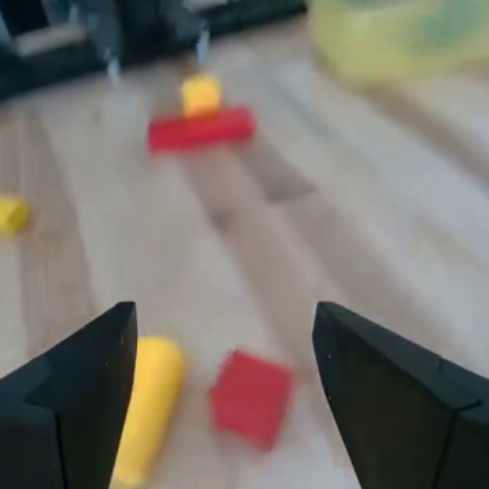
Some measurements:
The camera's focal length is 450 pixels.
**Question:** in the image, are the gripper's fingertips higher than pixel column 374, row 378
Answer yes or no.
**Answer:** yes

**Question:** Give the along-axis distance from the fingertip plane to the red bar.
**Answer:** 11.2 inches

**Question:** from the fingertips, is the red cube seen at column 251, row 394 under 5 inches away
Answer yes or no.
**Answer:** yes

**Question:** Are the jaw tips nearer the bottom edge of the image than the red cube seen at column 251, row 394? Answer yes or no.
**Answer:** no

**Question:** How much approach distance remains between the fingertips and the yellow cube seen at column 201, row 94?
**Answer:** 12.1 inches

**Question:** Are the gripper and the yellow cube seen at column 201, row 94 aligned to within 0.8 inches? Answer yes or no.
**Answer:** no

